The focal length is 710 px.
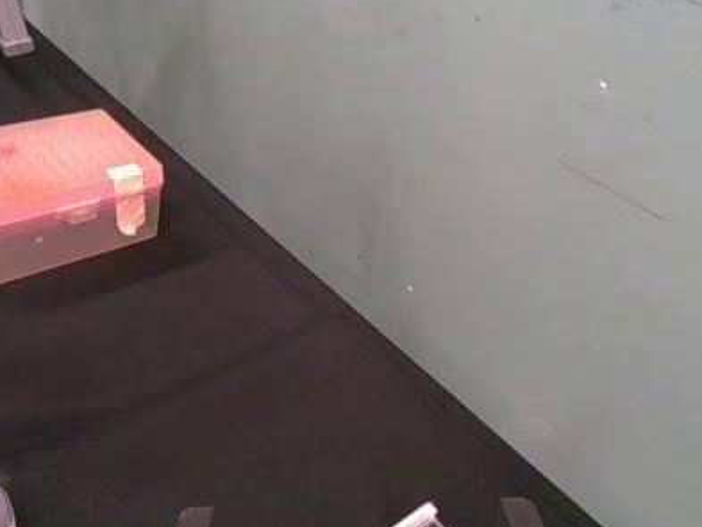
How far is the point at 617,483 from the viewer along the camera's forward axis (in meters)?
0.799

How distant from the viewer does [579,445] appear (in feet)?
2.694

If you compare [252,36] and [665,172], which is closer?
[665,172]

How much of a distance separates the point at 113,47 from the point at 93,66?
0.110 m

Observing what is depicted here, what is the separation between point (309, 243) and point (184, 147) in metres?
0.332

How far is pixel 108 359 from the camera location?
1.238ft

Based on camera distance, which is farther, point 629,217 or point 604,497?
point 604,497

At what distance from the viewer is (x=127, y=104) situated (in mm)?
1321

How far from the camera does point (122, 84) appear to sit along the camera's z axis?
1.319m

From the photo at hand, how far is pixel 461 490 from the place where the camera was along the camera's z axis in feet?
1.182

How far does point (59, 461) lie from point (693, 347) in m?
0.583

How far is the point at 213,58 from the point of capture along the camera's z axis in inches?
42.29

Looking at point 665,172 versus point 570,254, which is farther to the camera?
point 570,254

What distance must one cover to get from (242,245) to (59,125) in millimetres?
139

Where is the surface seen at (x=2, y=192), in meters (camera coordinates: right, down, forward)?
(-0.193, -0.040, 0.383)

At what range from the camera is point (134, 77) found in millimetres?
1272

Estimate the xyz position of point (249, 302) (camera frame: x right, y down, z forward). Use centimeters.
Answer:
(-6.3, 2.5, 43.6)

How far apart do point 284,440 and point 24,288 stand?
0.180 meters

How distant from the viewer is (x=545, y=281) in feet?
2.543

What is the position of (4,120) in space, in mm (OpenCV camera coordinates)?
(-266, -110, 532)

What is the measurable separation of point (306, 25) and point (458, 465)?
0.683m

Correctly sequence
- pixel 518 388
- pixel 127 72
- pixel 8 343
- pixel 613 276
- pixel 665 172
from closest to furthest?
pixel 8 343 < pixel 665 172 < pixel 613 276 < pixel 518 388 < pixel 127 72

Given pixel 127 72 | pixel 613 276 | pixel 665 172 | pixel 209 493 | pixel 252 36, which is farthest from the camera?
pixel 127 72
